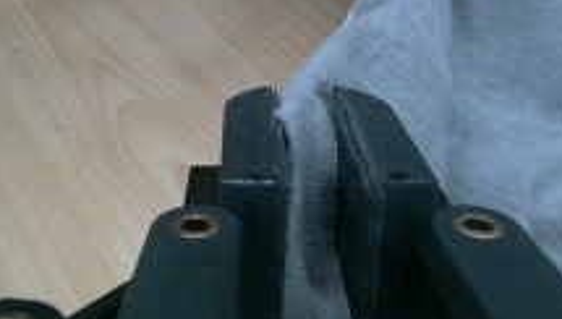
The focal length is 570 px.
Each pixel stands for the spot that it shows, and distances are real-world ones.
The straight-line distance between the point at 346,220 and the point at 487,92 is 0.14 meters.
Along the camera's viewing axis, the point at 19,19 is 0.27 meters out.
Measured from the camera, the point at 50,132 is 0.23 meters away.
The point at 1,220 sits 0.21 meters from the camera.
